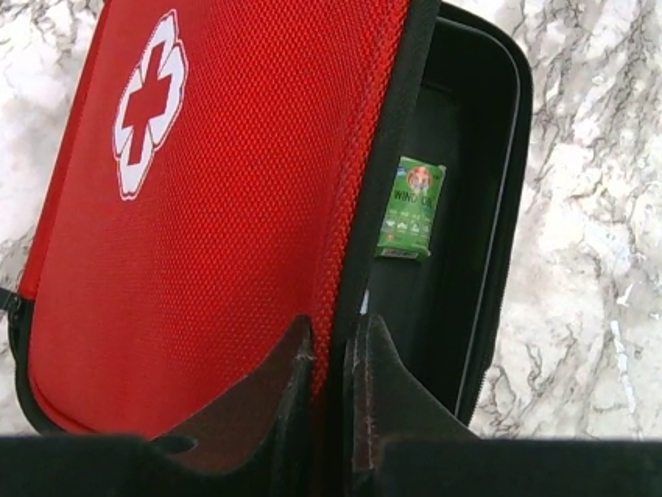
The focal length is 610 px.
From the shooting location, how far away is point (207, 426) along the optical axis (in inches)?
3.26

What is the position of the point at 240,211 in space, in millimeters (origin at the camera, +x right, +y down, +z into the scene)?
(-22, -9, 154)

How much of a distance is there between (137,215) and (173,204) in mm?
22

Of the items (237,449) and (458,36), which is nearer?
(237,449)

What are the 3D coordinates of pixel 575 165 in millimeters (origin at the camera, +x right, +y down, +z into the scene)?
(172, -58, 420)

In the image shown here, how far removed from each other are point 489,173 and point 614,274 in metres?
0.133

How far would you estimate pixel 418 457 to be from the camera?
34 millimetres

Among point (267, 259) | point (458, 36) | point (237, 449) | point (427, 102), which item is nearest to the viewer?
point (237, 449)

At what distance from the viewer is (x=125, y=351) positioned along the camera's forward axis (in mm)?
185

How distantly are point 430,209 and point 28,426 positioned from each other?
26.8 centimetres

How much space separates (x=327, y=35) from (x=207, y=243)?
0.060m

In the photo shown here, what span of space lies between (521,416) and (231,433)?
1.153 ft

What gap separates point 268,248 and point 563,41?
1.217ft

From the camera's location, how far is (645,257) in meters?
0.416

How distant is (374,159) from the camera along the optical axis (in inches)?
5.03

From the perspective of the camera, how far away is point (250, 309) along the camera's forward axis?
0.148 meters

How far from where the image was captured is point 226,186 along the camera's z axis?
15.9 centimetres

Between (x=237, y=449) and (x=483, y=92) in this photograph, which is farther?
(x=483, y=92)

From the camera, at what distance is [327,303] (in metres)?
0.126

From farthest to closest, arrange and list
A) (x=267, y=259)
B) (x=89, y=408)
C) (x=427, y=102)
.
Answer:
1. (x=427, y=102)
2. (x=89, y=408)
3. (x=267, y=259)

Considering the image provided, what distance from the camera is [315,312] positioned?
12.8cm

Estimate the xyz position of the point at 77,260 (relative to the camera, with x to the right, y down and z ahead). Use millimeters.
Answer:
(-90, 4, 222)

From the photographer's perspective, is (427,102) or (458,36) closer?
(458,36)
